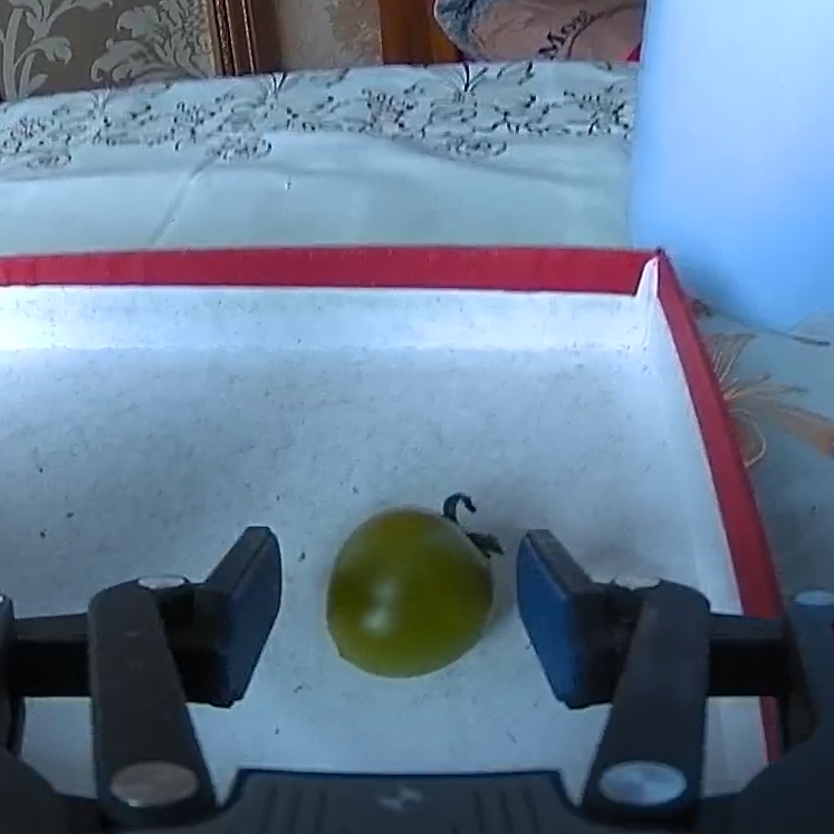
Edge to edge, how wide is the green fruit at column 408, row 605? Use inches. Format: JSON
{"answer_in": 1.3}

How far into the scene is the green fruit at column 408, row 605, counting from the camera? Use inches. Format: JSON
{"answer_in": 6.0}

